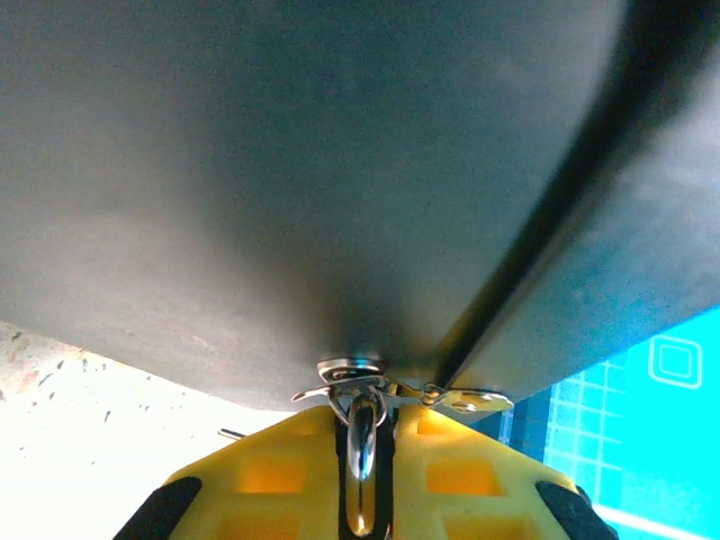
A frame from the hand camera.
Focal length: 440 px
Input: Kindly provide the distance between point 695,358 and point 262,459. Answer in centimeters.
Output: roughly 82.0 cm
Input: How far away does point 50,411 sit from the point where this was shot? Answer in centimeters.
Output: roughly 9.7 cm
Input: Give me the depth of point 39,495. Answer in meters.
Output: roughly 0.100 m
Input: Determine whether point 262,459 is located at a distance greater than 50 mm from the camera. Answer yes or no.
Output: yes
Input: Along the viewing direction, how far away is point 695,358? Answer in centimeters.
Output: roughly 67.7 cm
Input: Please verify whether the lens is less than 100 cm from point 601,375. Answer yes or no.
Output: yes
